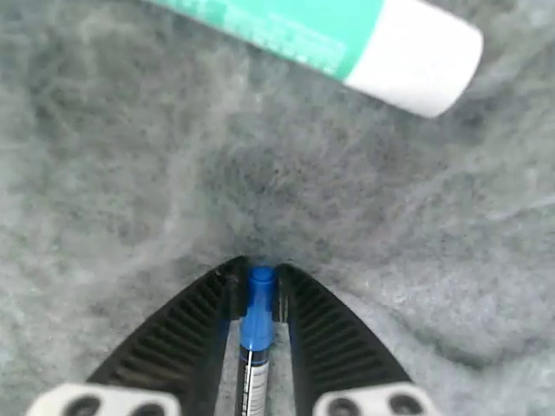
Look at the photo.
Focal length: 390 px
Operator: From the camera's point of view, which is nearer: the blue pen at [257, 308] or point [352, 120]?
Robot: Point [352, 120].
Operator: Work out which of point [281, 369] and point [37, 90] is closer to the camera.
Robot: Point [37, 90].
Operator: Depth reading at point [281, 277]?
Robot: 11.4 cm.
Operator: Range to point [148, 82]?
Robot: 9.4 cm.
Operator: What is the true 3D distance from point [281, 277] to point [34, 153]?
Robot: 7.4 cm.
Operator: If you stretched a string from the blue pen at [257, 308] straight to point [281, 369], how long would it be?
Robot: 2.7 cm.
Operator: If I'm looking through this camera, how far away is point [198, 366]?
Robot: 8.8 cm.
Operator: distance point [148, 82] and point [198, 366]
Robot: 6.7 cm.
